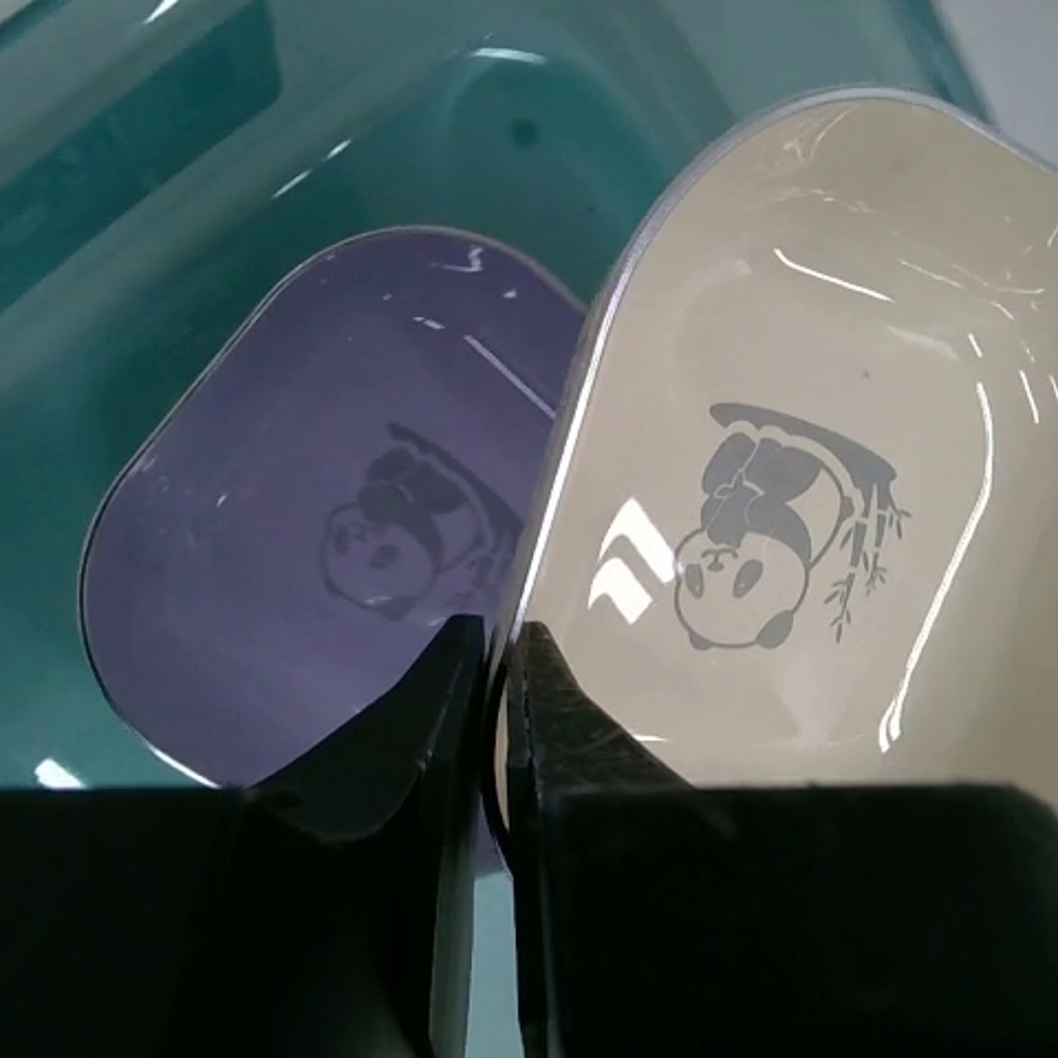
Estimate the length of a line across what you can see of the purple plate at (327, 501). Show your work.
Real size ≈ 14.6 cm
Opposite edges: (148, 739), (534, 267)
Size in the image = sqrt((534 - 148)^2 + (739 - 267)^2) = 610 px
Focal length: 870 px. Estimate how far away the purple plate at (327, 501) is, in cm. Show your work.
Distance from the camera = focal length * real size / size in the image = 870 * 14.6 / 610 = 20.8 cm
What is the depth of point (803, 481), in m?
0.158
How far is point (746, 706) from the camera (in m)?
0.168
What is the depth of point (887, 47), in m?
0.281
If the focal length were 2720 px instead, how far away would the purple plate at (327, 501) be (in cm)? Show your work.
Distance from the camera = focal length * real size / size in the image = 2720 * 14.6 / 610 = 65.1 cm
